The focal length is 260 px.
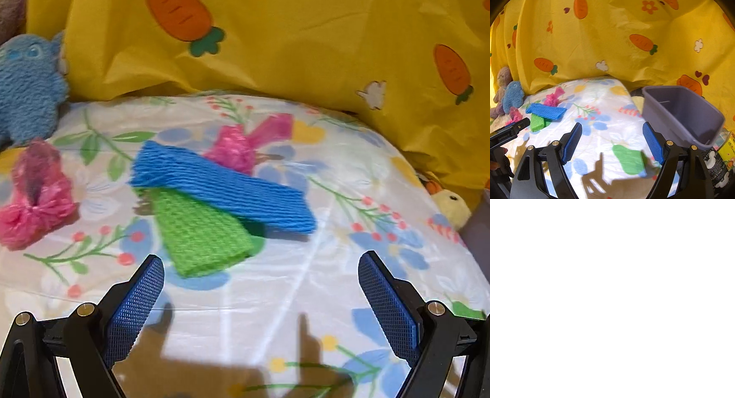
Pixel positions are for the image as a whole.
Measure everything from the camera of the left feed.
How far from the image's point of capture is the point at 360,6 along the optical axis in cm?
24.8

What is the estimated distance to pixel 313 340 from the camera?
0.535 ft

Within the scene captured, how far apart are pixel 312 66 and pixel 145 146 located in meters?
0.280

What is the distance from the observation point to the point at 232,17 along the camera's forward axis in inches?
13.36

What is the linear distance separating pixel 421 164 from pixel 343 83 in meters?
0.331

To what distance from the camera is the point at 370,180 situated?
0.312 metres

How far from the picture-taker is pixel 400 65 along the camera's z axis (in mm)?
362

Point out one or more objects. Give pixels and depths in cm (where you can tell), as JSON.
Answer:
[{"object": "yellow plush", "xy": [451, 201], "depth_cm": 38.3}, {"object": "yellow carrot-print cloth", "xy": [327, 26], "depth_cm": 28.5}, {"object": "blue plush toy", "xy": [12, 98]}, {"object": "white floral sheet", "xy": [306, 298], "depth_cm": 18.9}, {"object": "blue foam net", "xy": [218, 184]}, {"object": "green foam net", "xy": [203, 237]}]

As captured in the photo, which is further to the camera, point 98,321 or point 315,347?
point 315,347

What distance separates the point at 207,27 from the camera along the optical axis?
13.98 inches

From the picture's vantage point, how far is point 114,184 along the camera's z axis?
0.246 m

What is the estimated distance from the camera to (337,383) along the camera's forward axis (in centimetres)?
13.7

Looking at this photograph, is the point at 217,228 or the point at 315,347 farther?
the point at 217,228

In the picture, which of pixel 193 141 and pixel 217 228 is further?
pixel 193 141

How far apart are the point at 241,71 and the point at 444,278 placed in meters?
0.427

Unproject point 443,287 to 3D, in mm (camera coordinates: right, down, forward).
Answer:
(216, 102, 208)

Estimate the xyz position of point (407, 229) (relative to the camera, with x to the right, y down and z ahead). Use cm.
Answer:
(19.6, 4.0, 26.4)

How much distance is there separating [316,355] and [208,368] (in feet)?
0.250
